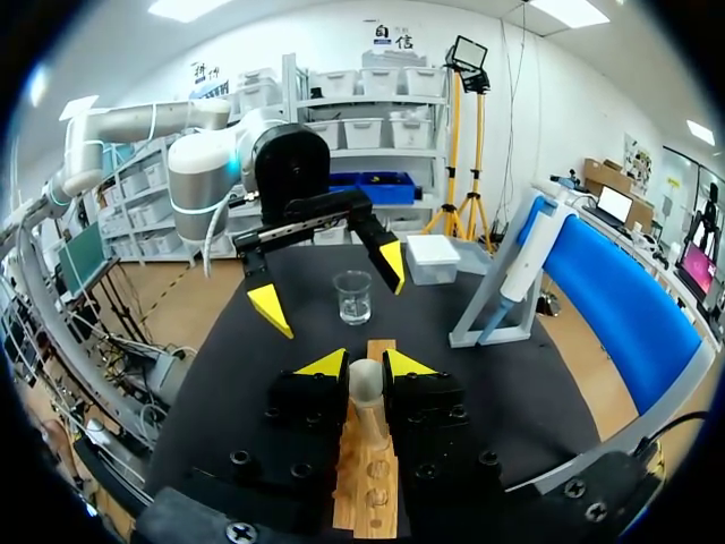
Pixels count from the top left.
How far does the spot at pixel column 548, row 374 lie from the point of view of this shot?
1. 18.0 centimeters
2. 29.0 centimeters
2.
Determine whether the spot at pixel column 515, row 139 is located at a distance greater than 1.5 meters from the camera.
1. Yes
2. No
1.
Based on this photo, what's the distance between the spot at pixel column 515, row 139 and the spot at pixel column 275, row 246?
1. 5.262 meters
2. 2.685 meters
2.
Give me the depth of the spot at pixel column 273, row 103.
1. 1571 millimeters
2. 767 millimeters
1.
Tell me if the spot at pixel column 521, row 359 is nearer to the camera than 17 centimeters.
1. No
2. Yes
1.
